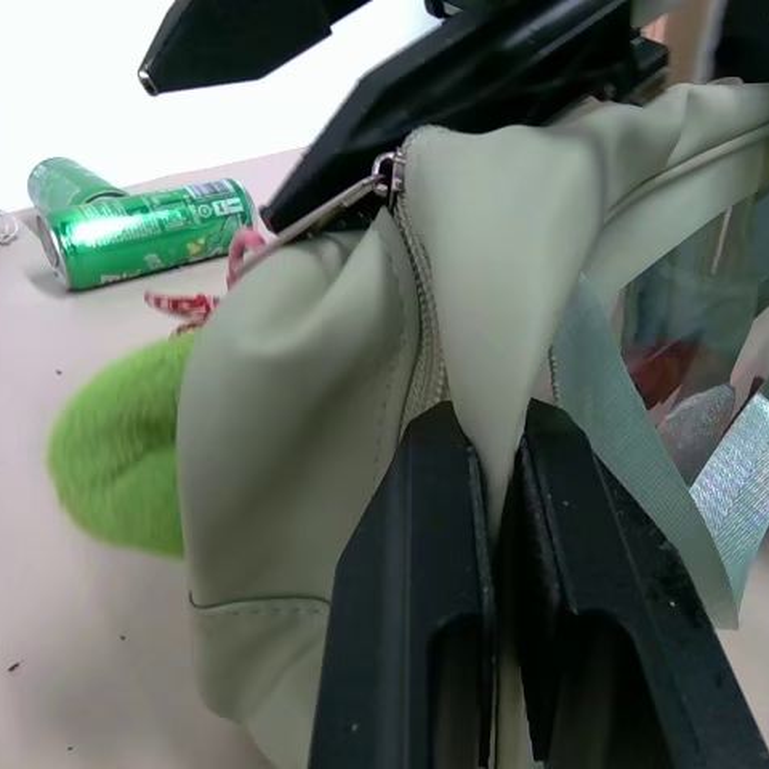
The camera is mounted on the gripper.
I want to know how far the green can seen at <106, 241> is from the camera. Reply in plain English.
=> Depth: 41.3 cm.
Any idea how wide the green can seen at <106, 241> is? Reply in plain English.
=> Just about 5.4 cm.
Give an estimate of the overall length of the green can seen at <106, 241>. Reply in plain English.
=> I'd guess 14.2 cm.
